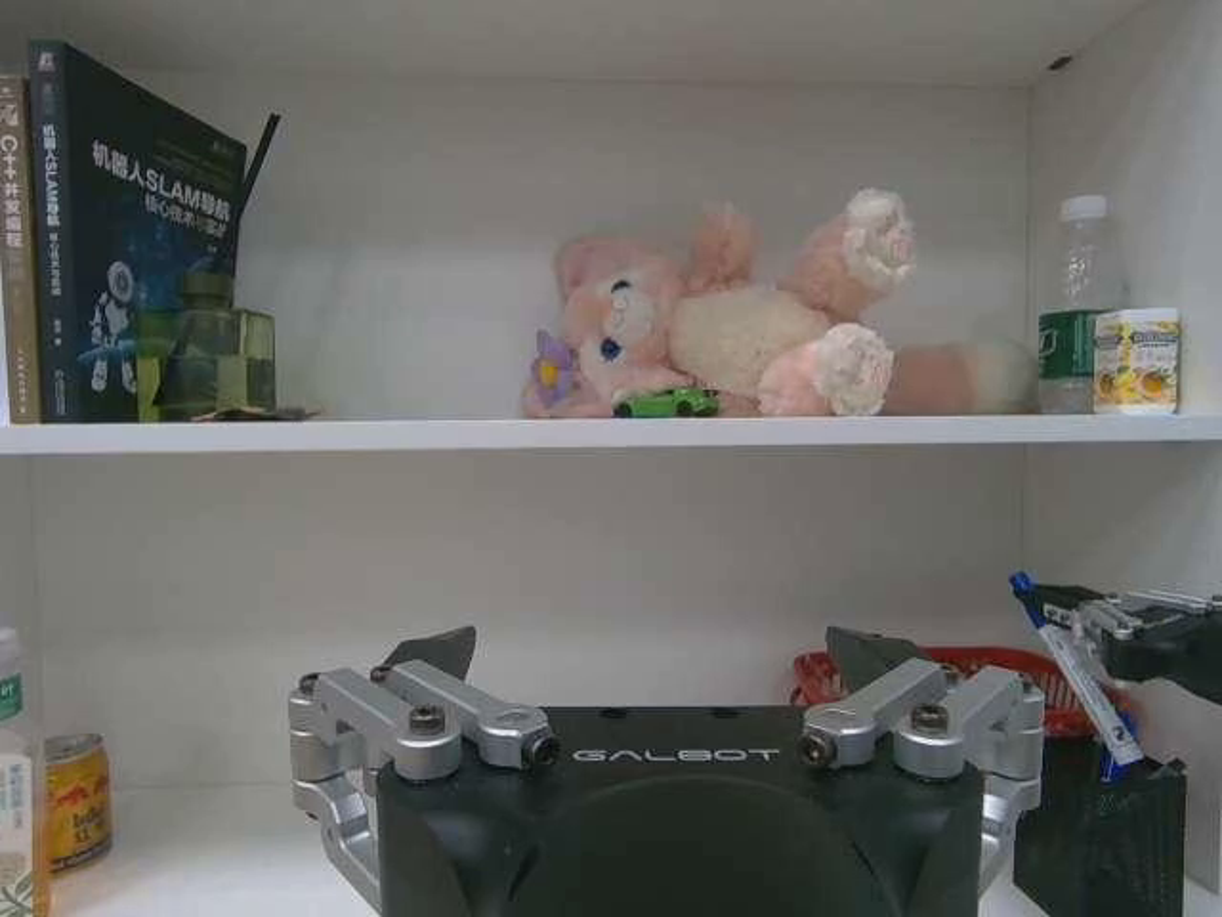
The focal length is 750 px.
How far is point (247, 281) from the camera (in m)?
0.695
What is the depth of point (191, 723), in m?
0.716
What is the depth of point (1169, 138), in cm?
56.7
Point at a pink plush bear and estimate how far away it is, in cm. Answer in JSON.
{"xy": [726, 325], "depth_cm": 60.8}
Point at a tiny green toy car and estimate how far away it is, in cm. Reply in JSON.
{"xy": [671, 402], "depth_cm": 55.5}
